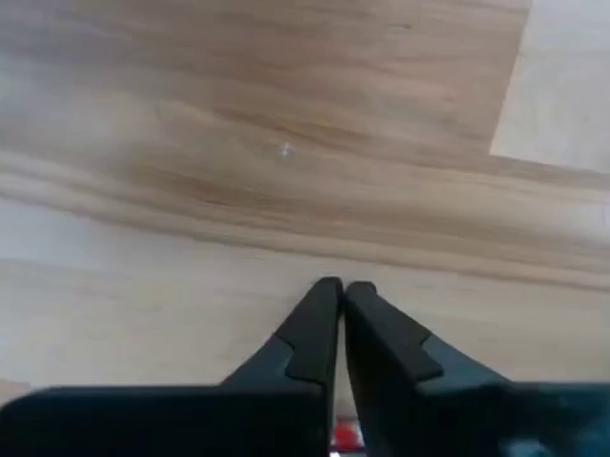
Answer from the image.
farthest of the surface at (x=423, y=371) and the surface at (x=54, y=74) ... the surface at (x=54, y=74)
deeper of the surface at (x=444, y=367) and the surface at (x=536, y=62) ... the surface at (x=536, y=62)
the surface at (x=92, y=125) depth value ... 89 millimeters
